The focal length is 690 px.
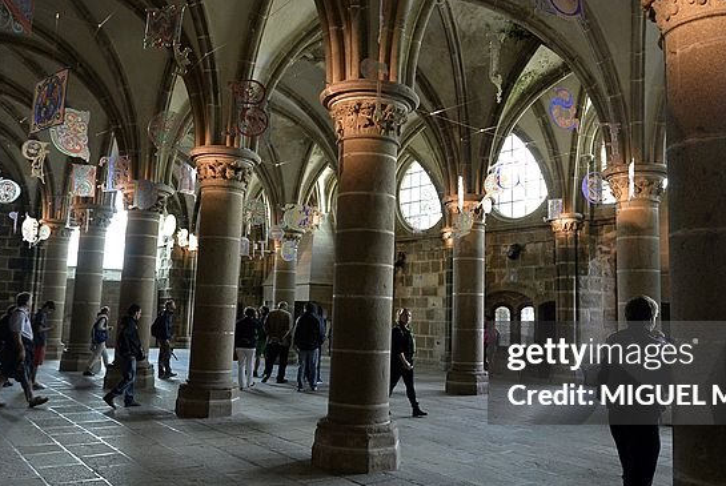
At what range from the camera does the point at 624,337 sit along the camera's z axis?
4.24 metres

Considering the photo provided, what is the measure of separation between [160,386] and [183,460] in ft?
21.9

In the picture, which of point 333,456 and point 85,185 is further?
point 85,185

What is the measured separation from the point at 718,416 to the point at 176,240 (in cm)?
2320

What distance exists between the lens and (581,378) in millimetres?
16634

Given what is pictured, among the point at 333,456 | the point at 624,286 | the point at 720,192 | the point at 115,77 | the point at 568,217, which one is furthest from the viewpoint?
the point at 568,217

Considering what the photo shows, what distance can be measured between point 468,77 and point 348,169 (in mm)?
8491

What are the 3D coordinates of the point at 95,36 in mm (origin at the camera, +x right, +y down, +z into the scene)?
(-5078, -3922, 12949)

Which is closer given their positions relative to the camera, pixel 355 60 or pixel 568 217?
pixel 355 60

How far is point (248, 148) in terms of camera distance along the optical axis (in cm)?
992

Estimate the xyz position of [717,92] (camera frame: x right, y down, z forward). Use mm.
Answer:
(1990, -849, 3893)

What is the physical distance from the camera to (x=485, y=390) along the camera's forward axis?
13458 mm

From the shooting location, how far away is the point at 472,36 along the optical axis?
14125mm

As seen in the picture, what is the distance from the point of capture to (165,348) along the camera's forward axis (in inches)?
535

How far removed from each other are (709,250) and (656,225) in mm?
7653

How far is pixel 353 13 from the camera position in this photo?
7.29 m

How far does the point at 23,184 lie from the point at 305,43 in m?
16.1

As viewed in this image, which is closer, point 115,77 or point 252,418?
point 252,418

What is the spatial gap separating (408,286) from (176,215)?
992 centimetres

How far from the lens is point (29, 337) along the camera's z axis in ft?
30.9

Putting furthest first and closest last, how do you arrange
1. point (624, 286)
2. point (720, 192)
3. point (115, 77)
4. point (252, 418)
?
point (115, 77) → point (624, 286) → point (252, 418) → point (720, 192)

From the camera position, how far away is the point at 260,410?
10.1m

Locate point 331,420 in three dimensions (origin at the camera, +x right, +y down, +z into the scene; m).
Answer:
(-0.31, 1.69, 6.67)
